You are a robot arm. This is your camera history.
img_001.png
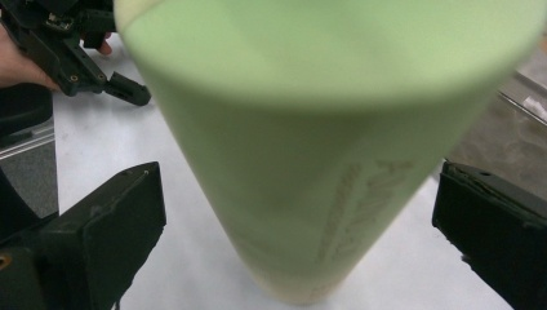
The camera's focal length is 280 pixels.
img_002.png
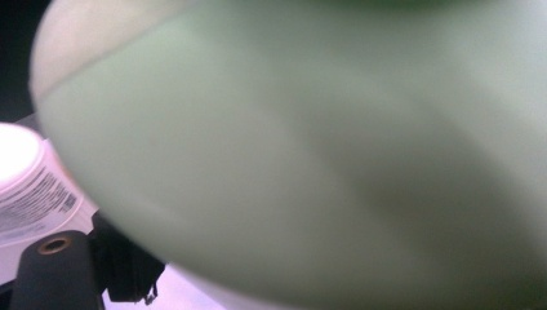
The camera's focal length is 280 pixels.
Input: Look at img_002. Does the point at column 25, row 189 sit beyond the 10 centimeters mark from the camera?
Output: Yes
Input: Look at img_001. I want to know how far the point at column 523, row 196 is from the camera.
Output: 6.9 centimeters
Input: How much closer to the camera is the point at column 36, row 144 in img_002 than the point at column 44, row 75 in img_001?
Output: 9.3 centimeters
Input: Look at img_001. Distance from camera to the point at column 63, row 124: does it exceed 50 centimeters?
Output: No
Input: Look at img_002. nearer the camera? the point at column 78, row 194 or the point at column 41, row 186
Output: The point at column 41, row 186
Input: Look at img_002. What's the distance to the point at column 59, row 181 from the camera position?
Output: 18.4 centimeters
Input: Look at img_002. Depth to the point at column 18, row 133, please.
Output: 16.8 centimeters
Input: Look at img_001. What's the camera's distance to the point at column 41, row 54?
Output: 24.4 centimeters
